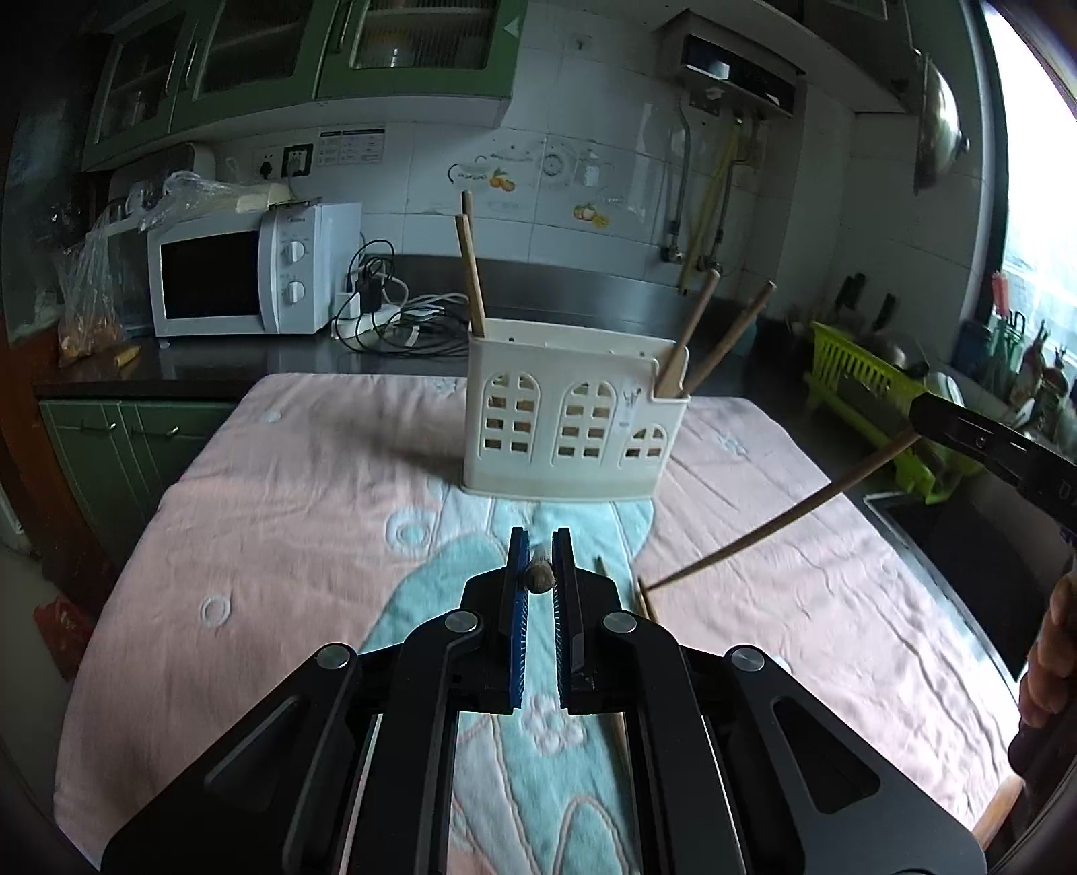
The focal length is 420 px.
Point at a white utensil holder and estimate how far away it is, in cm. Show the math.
Pixel: (566, 421)
Opposite edges: (467, 407), (681, 417)
Span in pixels = sqrt((681 - 467)**2 + (417 - 407)**2) = 214 px
Real span ~ 18.6 cm
Distance = focal length * real span / span in pixels = 420 * 18.6 / 214 = 36.5 cm
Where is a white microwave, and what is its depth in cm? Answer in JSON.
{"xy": [226, 271], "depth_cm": 56.9}
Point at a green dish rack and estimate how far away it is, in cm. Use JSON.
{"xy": [839, 357], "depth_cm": 68.8}
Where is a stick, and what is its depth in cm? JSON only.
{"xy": [765, 293], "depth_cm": 25.5}
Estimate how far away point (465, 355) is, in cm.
70.2
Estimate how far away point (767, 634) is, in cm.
26.1
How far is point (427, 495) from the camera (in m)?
0.353
